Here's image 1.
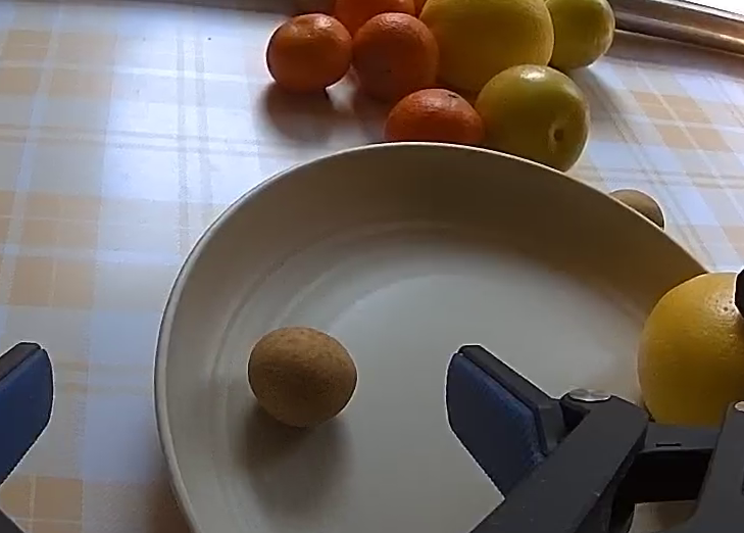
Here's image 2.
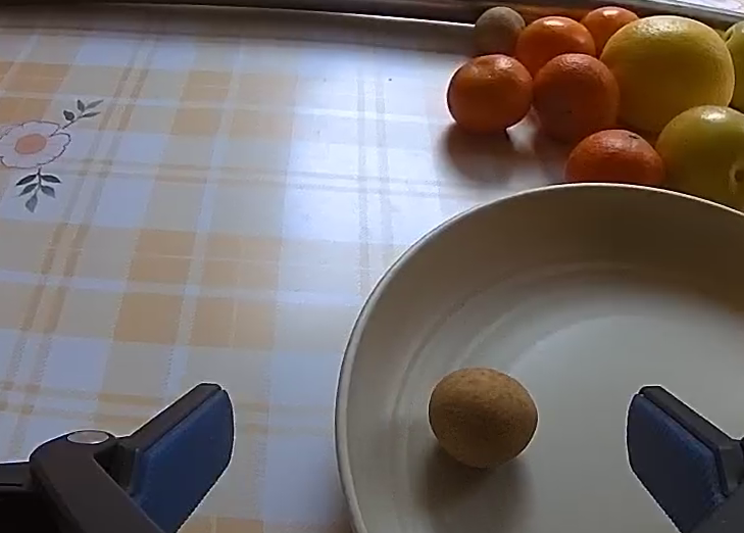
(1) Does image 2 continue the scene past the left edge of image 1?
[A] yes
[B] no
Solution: [A]
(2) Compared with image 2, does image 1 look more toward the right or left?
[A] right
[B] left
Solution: [A]
